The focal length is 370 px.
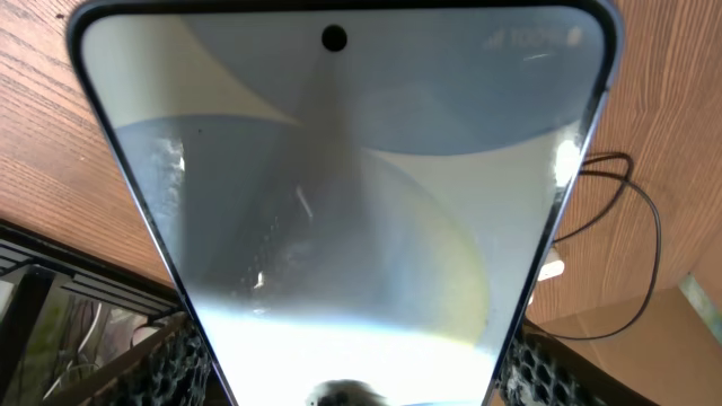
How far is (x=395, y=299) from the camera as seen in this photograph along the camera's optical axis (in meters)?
0.073

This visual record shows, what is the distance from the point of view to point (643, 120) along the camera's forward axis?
0.359 metres

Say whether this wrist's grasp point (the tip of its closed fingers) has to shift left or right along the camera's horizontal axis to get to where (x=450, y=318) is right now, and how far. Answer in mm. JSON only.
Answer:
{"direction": "right", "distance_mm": 19}

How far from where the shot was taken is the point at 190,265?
6.9 centimetres

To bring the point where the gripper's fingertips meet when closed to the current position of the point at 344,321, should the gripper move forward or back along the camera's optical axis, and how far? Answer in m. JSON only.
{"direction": "back", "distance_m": 0.019}

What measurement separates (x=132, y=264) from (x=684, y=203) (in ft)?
2.378

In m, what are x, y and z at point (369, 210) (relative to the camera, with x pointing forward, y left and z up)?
(0.062, -0.001, -0.001)

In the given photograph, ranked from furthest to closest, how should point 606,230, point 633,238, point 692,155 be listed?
point 633,238, point 606,230, point 692,155

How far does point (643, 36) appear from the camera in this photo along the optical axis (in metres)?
0.282

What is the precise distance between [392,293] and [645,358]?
97.9 centimetres

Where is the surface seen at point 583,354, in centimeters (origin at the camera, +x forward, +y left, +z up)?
(82.2, -50.1, -34.2)

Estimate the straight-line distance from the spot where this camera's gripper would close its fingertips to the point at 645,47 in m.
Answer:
0.341

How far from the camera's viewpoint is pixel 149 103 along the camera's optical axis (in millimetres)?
54

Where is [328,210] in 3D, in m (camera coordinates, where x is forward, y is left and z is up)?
(0.062, 0.006, -0.001)

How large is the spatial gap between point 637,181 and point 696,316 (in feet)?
1.871

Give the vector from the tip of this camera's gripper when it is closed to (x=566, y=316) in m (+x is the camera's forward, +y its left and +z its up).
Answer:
(0.766, -0.485, -0.233)

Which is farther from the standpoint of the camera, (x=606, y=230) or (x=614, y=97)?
(x=606, y=230)

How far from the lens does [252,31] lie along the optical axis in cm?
4.9

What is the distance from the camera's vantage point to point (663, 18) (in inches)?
10.77

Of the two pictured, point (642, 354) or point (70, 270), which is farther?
point (642, 354)

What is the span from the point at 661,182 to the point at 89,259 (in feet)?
2.253

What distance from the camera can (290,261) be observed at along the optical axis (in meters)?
0.068

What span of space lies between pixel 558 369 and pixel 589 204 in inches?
18.81

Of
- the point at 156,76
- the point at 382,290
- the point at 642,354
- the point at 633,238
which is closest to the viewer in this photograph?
the point at 156,76

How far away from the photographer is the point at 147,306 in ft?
1.539

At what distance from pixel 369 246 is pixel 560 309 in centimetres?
89.5

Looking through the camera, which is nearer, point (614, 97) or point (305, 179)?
point (305, 179)
